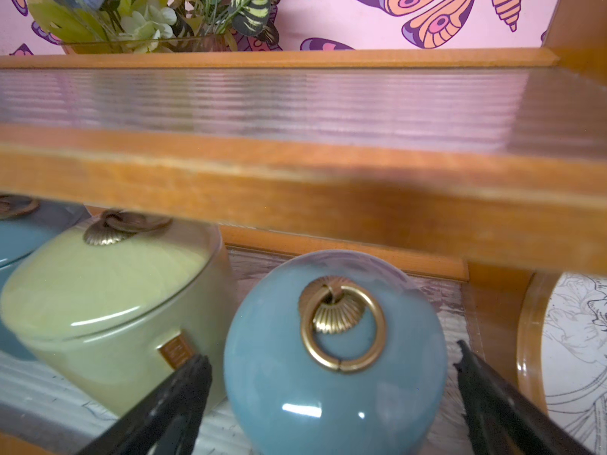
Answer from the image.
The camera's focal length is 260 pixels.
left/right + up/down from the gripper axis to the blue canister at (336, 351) right 1 mm, then up 21 mm
